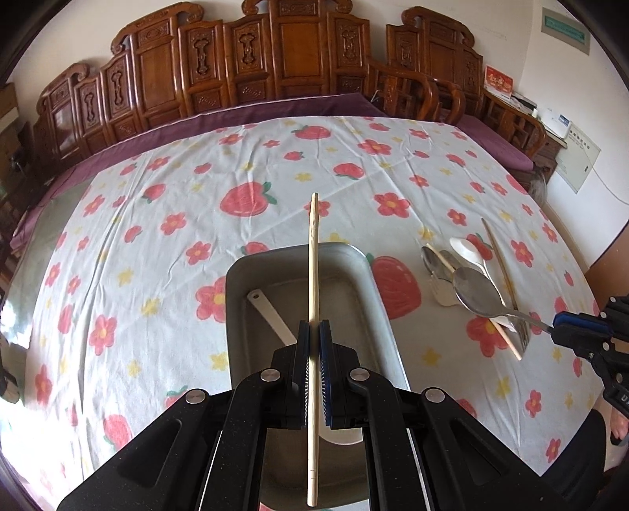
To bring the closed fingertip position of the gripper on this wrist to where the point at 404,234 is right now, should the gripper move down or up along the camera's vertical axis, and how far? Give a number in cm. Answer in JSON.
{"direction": "up", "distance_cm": 7.8}

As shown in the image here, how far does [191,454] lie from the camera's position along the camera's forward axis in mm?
43

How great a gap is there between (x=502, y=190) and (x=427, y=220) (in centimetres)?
27.1

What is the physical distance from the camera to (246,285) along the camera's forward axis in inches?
8.73

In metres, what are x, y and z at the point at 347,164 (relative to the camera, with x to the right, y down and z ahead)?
(0.058, -0.176, 0.386)

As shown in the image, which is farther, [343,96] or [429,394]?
[343,96]

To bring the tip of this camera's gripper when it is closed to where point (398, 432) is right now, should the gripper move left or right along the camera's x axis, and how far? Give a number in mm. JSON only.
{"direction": "right", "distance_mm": 23}

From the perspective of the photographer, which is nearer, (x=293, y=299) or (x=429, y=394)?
(x=429, y=394)

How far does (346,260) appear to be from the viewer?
0.739 feet

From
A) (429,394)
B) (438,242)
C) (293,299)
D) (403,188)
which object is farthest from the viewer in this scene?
(403,188)

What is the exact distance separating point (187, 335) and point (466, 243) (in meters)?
0.349

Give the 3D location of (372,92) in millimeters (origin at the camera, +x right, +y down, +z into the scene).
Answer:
(278, -837, 915)

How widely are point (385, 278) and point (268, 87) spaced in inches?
43.50

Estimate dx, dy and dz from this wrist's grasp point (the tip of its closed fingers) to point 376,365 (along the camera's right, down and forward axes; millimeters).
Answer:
(57, 54, 71)

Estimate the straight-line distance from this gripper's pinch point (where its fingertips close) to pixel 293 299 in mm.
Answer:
111

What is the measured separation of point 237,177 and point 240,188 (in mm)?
34

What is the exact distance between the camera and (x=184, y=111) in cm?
86.5

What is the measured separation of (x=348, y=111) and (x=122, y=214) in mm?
883

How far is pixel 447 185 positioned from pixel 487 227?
107 mm

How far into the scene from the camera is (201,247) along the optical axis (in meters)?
0.279

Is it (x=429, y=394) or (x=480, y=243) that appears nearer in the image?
(x=429, y=394)

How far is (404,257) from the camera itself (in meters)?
0.275

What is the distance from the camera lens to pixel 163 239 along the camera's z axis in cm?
28.7

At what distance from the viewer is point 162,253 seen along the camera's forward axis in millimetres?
274

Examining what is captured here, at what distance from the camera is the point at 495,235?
1.000 feet

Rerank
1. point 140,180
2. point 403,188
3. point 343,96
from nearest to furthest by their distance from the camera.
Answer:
point 403,188, point 140,180, point 343,96

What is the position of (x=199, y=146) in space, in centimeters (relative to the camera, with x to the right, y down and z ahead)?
(-25.2, -26.6, 44.0)
